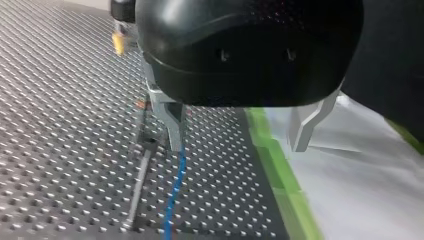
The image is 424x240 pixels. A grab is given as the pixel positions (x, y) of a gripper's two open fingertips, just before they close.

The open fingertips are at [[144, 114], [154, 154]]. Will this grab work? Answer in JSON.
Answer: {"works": true}

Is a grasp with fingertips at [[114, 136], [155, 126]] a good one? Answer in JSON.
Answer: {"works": true}

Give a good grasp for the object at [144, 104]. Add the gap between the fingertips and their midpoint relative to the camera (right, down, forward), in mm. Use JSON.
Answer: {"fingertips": [[127, 147], [157, 126]], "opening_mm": 40, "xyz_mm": [-60, 6, 253]}

